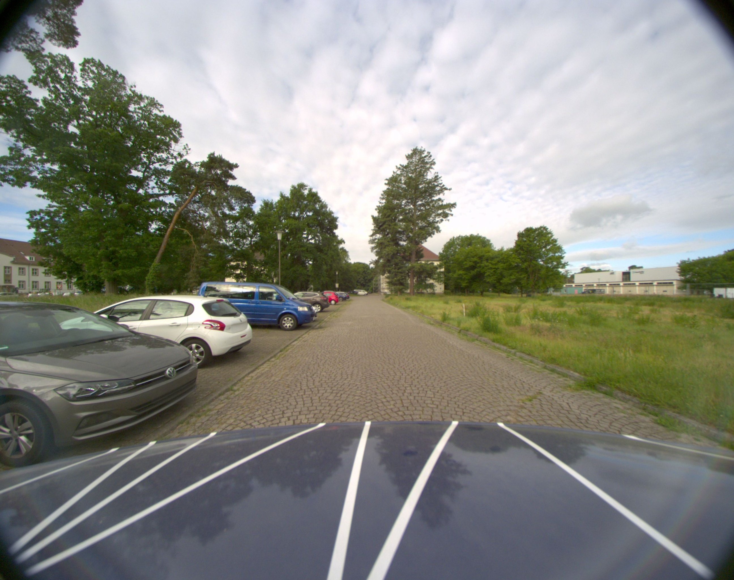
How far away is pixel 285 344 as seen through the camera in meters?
8.42

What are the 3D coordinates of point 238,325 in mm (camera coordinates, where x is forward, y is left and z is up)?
(6087, 3064, -764)

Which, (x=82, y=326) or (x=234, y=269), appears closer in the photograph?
(x=82, y=326)

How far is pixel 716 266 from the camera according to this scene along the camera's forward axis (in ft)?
257

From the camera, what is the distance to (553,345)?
7.43 metres

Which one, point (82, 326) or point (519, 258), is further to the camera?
point (519, 258)

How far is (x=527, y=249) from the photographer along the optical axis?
38696 millimetres

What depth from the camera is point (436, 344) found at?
8.48 m

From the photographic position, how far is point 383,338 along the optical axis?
31.4 feet

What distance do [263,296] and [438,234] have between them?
48.7 m

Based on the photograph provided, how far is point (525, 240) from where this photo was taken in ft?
132

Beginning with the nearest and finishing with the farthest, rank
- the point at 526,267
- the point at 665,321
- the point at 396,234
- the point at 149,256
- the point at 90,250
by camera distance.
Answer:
the point at 665,321 → the point at 90,250 → the point at 149,256 → the point at 526,267 → the point at 396,234

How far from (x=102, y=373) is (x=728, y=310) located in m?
23.5

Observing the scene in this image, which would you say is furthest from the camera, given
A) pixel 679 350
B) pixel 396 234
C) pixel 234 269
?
pixel 396 234

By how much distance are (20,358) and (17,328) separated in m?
0.88

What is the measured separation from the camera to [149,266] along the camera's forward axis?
32602 millimetres

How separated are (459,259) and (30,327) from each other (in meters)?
59.4

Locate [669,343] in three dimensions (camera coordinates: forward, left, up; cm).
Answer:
(743, -869, -146)

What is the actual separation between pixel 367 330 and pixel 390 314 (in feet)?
25.0

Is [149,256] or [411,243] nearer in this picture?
[149,256]

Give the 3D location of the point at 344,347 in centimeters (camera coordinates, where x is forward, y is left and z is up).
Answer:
(767, 72, -163)

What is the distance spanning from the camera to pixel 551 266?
3704cm

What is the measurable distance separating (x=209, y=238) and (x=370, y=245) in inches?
1213
